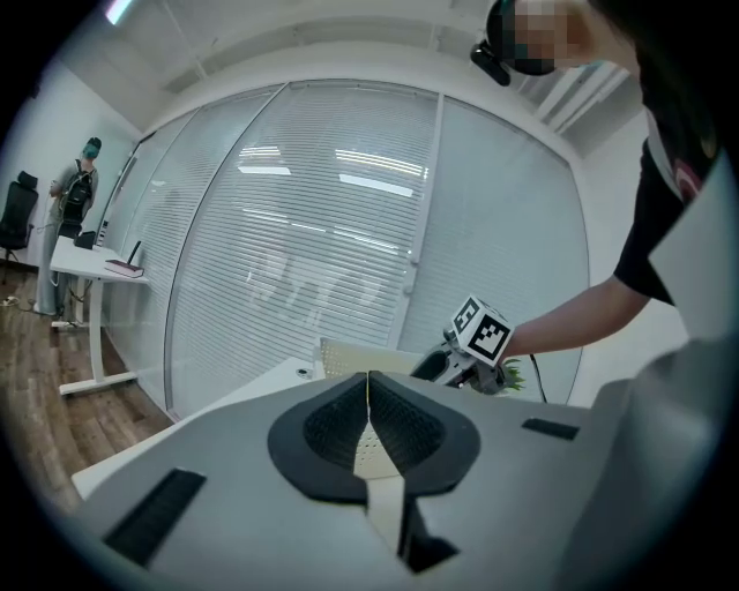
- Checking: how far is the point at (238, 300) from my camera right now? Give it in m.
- 0.589 m
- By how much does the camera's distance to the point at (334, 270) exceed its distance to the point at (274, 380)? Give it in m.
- 0.232 m
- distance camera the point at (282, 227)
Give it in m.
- 0.612 m
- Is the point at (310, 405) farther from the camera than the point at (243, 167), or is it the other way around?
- the point at (243, 167)
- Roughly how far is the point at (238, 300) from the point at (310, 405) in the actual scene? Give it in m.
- 0.712 m
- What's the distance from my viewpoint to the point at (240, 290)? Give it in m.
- 0.592 m
